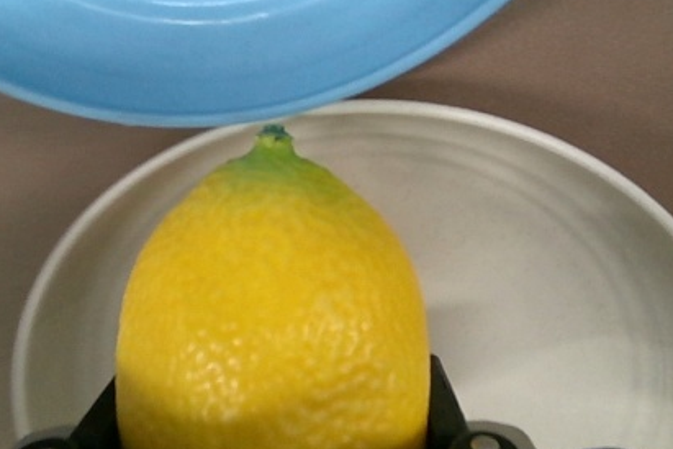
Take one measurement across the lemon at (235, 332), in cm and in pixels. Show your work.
Real size ≈ 5.8 cm
Opposite edges: (120, 332), (426, 332)
Apparent size = 426 − 120 = 306 px
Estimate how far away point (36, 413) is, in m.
0.178
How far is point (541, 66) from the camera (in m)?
0.145
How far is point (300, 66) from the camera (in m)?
0.130
